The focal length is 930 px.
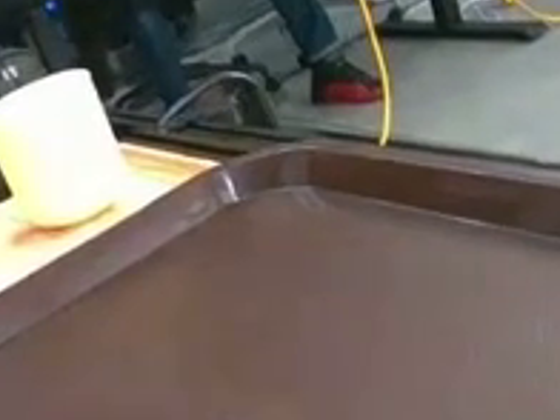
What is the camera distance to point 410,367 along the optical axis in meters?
0.39

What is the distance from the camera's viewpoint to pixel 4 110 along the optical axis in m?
0.62

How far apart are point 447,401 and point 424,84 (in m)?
2.93

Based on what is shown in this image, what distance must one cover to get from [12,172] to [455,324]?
35.4cm

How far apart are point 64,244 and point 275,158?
16.0 cm

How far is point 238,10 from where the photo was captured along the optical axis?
11.072 ft

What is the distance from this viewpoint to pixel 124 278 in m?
0.54

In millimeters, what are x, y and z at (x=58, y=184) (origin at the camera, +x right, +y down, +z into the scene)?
(-153, -19, 636)

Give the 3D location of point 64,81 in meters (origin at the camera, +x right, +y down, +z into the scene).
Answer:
(-0.148, -0.090, 0.638)

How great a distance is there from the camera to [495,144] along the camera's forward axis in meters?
2.66

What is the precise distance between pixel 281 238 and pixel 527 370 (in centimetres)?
18.8

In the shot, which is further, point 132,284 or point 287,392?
point 132,284

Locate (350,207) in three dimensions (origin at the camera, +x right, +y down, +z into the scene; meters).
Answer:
(0.036, -0.001, 0.541)

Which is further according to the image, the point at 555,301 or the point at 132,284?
the point at 132,284

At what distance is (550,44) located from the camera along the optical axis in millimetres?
3175

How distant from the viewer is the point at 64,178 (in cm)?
63.5

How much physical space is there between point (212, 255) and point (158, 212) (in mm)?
60

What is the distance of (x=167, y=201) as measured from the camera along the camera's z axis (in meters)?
0.58

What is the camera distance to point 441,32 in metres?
3.55
